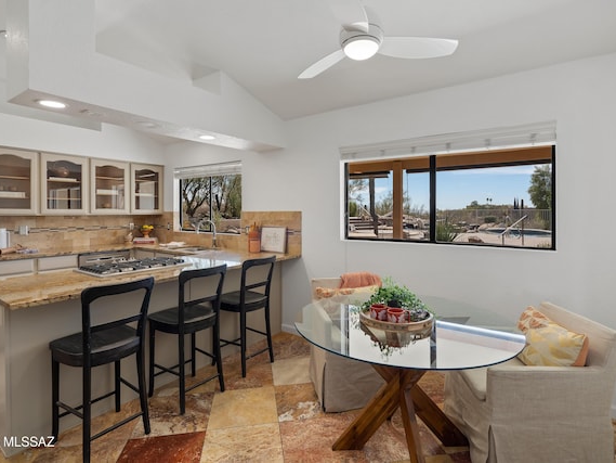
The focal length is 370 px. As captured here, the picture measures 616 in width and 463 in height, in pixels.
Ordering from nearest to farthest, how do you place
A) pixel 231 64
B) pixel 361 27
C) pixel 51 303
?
1. pixel 361 27
2. pixel 51 303
3. pixel 231 64

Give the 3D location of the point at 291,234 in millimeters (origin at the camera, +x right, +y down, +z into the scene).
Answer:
(-173, 34, 3945)

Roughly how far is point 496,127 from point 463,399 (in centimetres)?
190

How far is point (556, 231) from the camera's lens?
255 centimetres

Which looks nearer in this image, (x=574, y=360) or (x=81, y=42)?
(x=574, y=360)

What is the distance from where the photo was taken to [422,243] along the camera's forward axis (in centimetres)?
316

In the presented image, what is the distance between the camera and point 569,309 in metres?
2.51

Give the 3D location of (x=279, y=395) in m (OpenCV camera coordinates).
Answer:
(-0.20, 1.17, 2.65)

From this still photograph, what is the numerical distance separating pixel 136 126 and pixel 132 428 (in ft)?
6.78

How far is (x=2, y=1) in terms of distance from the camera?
2.46 meters

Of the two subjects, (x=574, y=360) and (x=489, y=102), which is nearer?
(x=574, y=360)

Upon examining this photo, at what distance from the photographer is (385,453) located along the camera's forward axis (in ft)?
6.65

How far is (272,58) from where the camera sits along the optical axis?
2905 mm

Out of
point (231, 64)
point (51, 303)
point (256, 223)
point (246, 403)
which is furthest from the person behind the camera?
point (256, 223)

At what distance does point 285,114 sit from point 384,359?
281 cm

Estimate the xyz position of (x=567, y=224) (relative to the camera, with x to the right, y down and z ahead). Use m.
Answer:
(1.75, -0.04, 2.50)

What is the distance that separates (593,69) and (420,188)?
1.43 meters

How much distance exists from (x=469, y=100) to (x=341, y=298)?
1.80m

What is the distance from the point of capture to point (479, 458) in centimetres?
182

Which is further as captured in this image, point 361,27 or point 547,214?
point 547,214

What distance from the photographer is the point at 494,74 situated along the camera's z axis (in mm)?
2689

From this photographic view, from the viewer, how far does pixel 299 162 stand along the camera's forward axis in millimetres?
3830

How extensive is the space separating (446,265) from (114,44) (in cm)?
317
